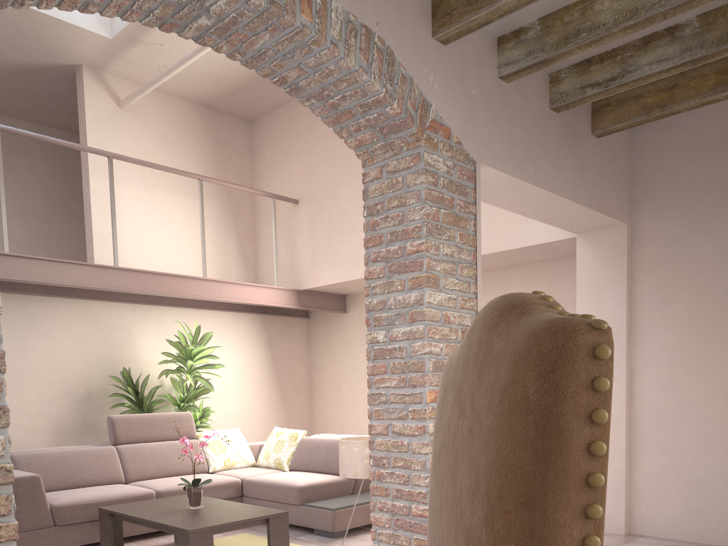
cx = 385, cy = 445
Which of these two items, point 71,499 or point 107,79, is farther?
point 107,79

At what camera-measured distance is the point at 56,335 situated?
19.6 feet

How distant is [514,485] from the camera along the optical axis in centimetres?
69

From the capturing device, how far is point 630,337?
4676 mm

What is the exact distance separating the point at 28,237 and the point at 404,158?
6172 mm

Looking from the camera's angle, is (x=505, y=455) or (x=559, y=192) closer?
(x=505, y=455)

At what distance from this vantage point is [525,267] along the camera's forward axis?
5988mm

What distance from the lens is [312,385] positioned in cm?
818

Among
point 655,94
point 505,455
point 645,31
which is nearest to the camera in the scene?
point 505,455

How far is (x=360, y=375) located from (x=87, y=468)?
3351mm

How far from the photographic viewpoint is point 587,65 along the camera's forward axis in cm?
355

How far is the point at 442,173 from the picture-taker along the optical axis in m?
3.05

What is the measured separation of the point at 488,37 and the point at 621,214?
5.65 ft

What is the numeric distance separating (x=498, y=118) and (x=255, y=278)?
4.81 meters

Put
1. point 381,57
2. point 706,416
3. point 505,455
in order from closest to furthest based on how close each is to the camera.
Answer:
point 505,455
point 381,57
point 706,416

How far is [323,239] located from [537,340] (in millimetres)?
6537

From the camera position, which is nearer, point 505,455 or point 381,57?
point 505,455

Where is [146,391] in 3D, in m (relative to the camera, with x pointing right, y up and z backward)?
(-2.46, 0.55, -6.62)

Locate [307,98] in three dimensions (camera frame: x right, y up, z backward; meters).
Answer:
(-0.35, 1.54, -2.86)

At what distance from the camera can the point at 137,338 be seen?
6.53 meters

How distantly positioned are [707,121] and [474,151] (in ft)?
6.75

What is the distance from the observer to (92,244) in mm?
6288

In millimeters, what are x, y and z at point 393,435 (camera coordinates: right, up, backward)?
(38, 48, -3200)
